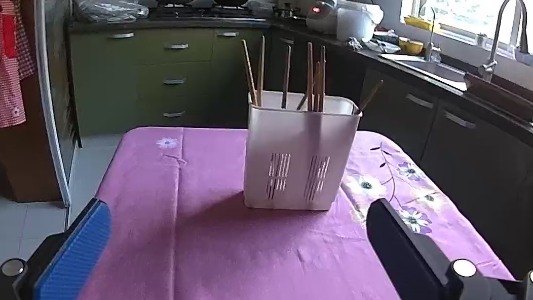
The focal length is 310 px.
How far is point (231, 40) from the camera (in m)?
1.950
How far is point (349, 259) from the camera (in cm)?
35.1
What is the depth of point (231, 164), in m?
0.546
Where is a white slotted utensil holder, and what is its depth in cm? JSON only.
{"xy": [299, 153], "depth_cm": 39.8}
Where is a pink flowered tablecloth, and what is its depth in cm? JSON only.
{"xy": [221, 280], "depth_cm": 31.8}
